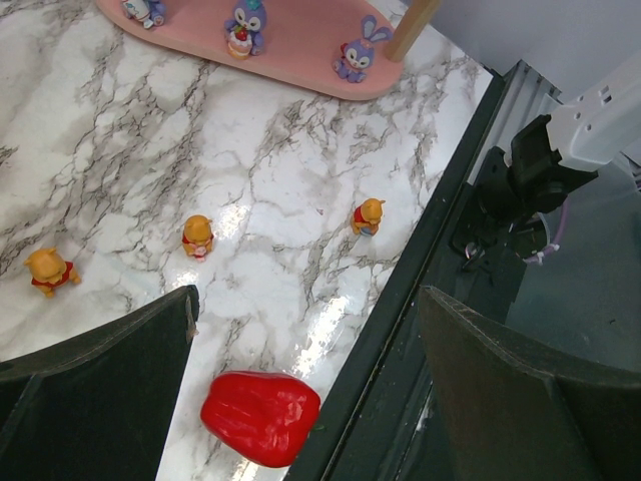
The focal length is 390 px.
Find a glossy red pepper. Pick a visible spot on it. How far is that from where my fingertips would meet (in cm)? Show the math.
Where the fingertips would meet: at (306, 294), depth ≈ 14.9 cm
Glossy red pepper: at (260, 416), depth ≈ 30.3 cm
Forward = object depth − fingertip depth = 30.3 − 14.9 = 15.4 cm
Right of the fingertips ≈ -4.2 cm
Down from the fingertips ≈ 11.4 cm
Straight-line distance = √(forward² + right² + down²) = √(15.4² + (-4.2)² + 11.4²) = 19.6 cm
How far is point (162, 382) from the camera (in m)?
0.118
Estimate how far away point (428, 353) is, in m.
0.136
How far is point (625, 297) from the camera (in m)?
0.577
